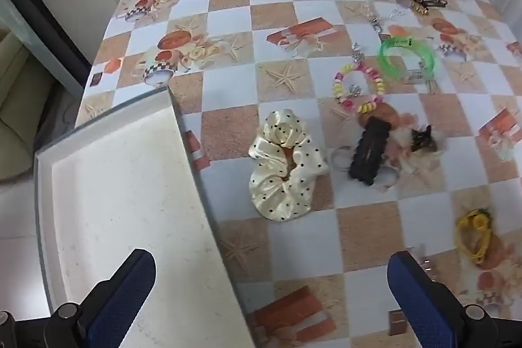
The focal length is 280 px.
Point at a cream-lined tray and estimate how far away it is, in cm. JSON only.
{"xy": [114, 186], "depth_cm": 29.0}
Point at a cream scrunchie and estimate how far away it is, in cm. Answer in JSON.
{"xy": [280, 200], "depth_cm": 25.7}
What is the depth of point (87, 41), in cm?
83.0
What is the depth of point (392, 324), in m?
0.213
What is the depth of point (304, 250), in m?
0.249
